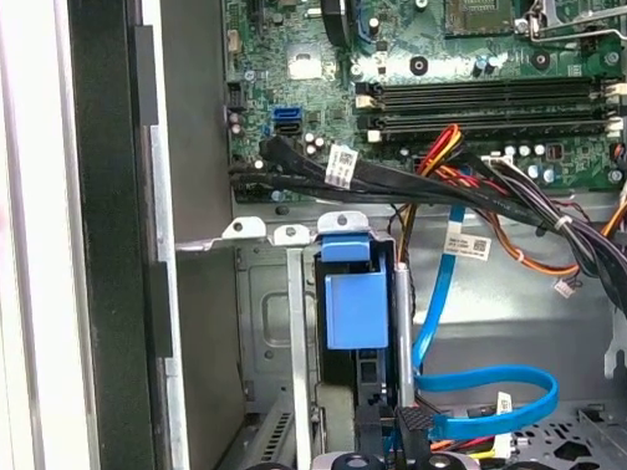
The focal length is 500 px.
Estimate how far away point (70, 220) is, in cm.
33.4
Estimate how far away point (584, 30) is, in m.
0.297
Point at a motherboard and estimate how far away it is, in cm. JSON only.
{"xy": [367, 42], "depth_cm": 30.2}
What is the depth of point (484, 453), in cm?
18.8
